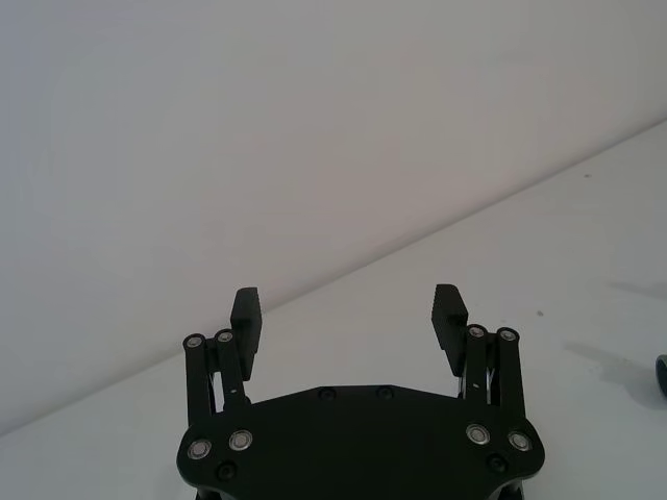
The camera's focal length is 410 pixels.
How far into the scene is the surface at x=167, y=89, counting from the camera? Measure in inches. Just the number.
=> 13.1
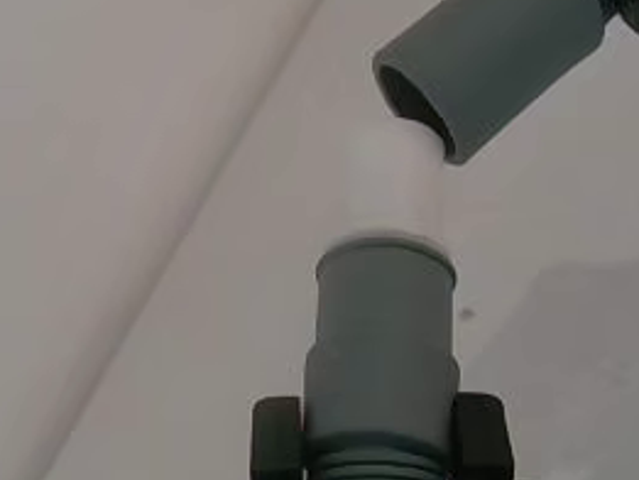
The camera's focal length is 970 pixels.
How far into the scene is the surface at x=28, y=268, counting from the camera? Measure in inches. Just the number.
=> 18.0
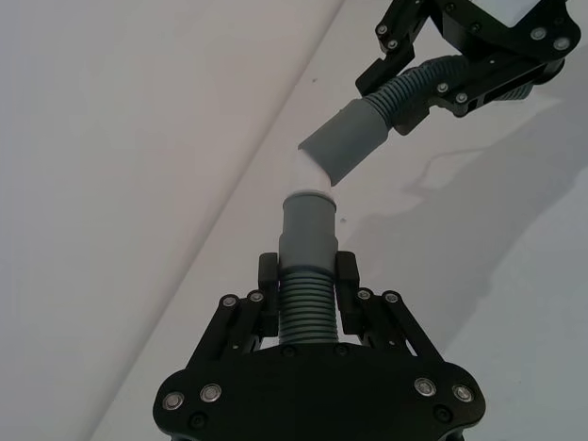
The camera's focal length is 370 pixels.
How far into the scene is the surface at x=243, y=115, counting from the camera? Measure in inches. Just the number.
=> 20.2
